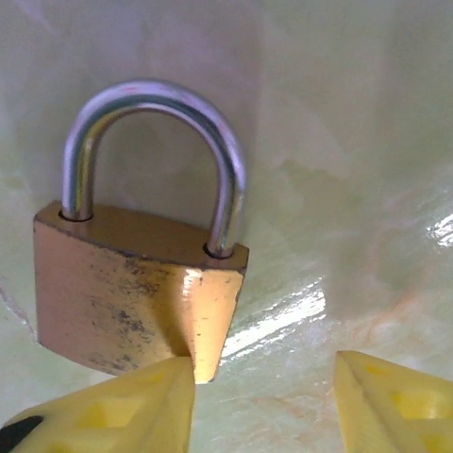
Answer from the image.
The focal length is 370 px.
Counting only the direction the gripper points, the steel shackle at <155, 98> is ahead of the jaw tips by 0.8 cm.
Lining up the fingers on the padlock at <126, 292> means moving them 3.1 cm to the left and 2.4 cm up.
Seen from the wrist camera, the steel shackle at <155, 98> is offset from the fingertips by 2.2 cm to the left.
According to the wrist camera, the steel shackle at <155, 98> sits relative to the claw's center line at 6.5 cm up.
The padlock at <126, 292> is at a depth of 8.3 cm.
